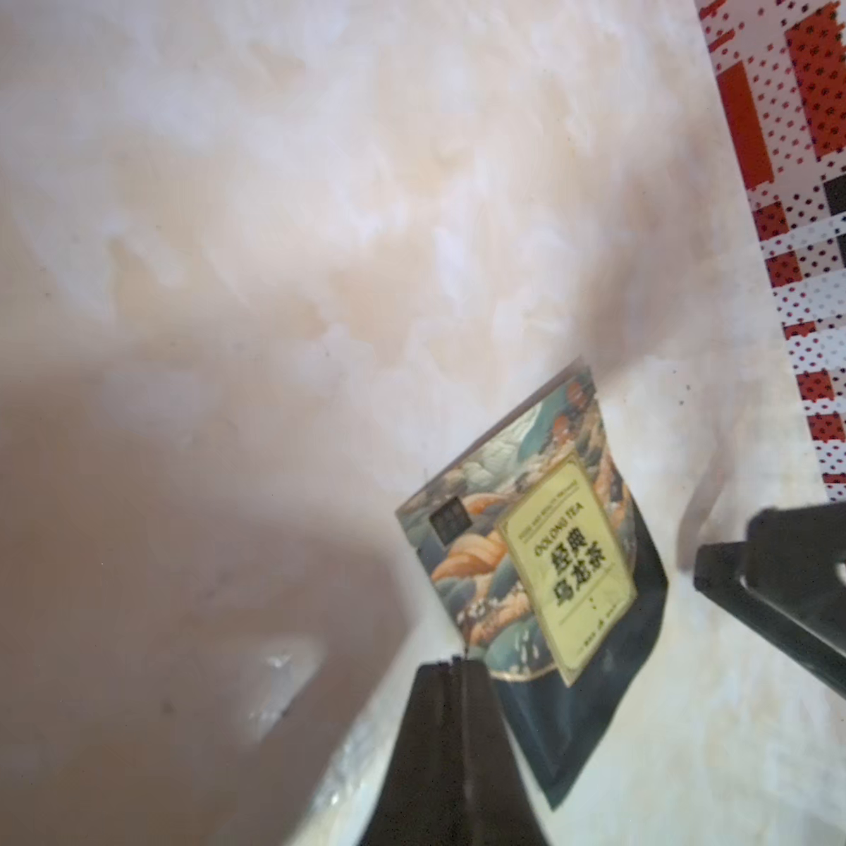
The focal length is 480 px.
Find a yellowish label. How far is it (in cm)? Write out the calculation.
Position in the image: (555, 526)
Opposite edges: (537, 483), (602, 639)
Size in pixels = sqrt((602 - 537)^2 + (639 - 483)^2) = 169 px
Physical size: about 5.3 cm
Depth = focal length * physical size / size in pixels = 480 * 5.3 / 169 = 15.1 cm
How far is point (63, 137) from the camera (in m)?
0.078
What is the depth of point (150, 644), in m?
0.081
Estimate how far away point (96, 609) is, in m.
0.077
